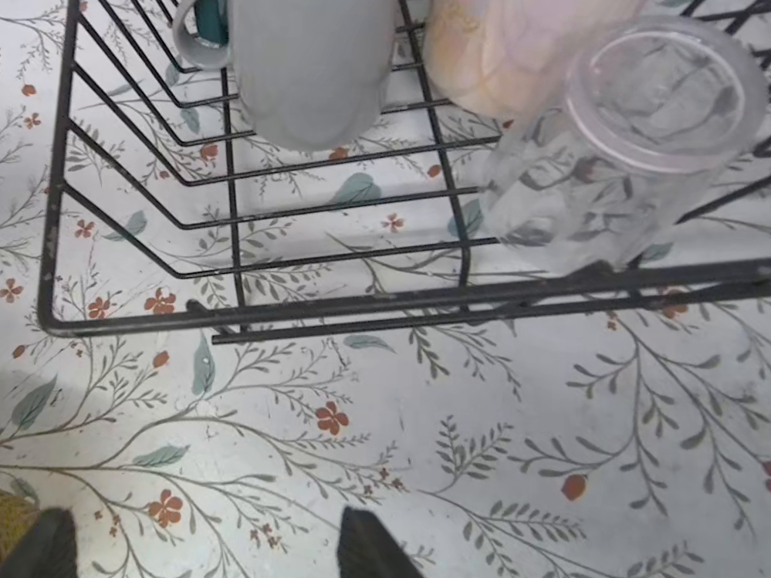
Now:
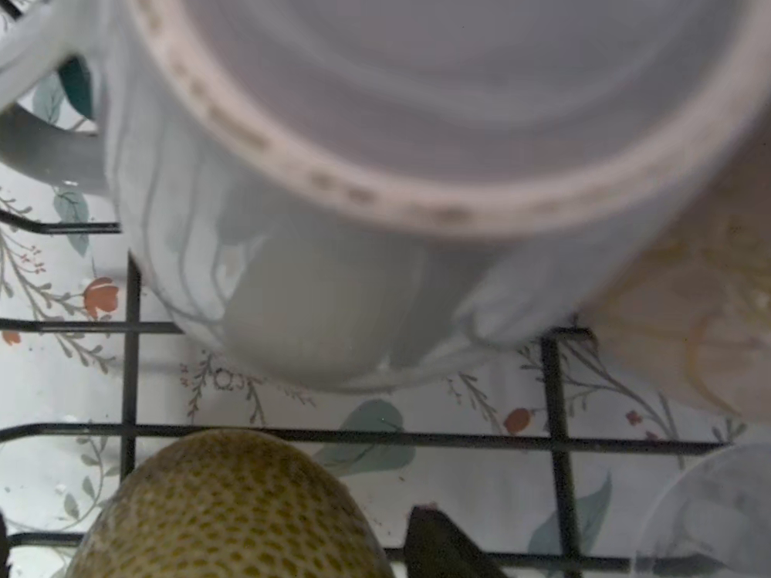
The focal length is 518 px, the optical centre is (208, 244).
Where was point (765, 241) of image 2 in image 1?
[456, 0]
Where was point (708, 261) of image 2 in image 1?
[452, 23]
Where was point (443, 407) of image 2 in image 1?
[393, 169]
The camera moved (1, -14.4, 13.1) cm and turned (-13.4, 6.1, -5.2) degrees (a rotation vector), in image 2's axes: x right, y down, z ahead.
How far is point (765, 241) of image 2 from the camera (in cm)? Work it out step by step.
Same point in image 1: (456, 0)
Lens distortion: small, but non-square pixels can throw off triangulation
Depth by eye ≈ 8.2 cm
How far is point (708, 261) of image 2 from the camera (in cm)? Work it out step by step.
Same point in image 1: (452, 23)
Lens distortion: small, but non-square pixels can throw off triangulation
Depth by eye ≈ 9.2 cm
